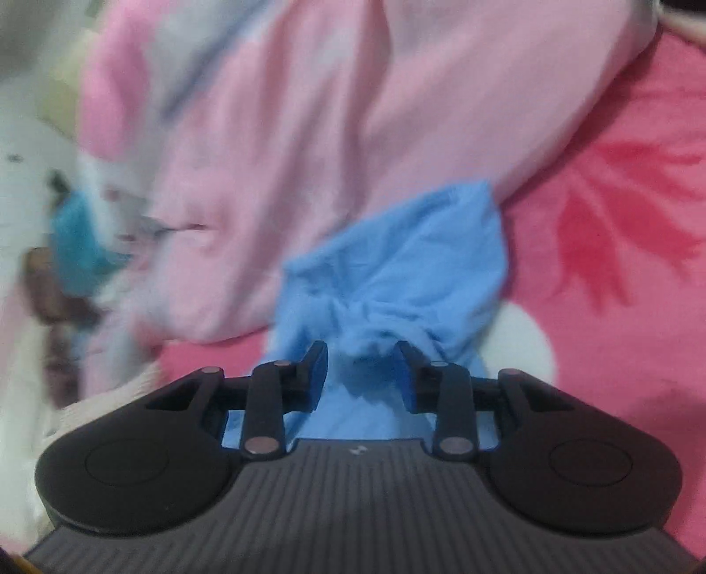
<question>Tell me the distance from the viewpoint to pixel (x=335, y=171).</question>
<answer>I'd say 23.8 centimeters.</answer>
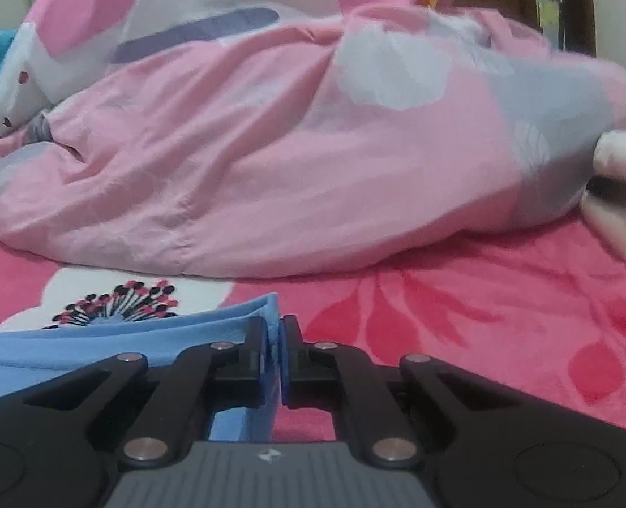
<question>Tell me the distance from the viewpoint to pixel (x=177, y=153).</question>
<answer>I'd say 36.1 centimeters.</answer>
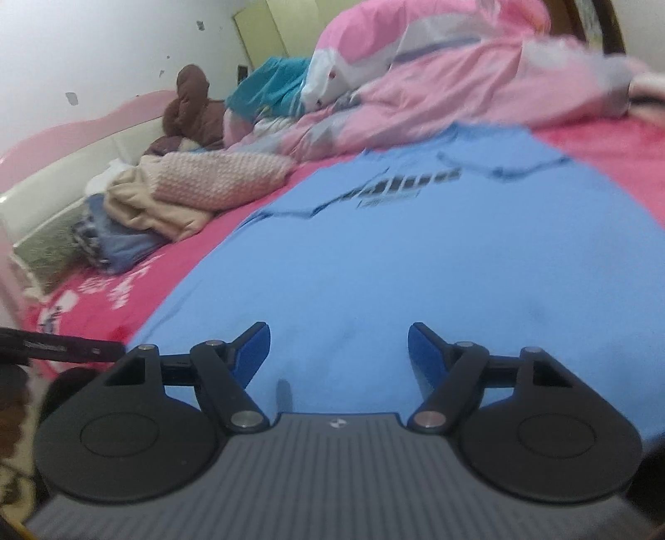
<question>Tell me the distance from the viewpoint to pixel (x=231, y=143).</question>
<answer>I'd say 109.3 centimeters.</answer>
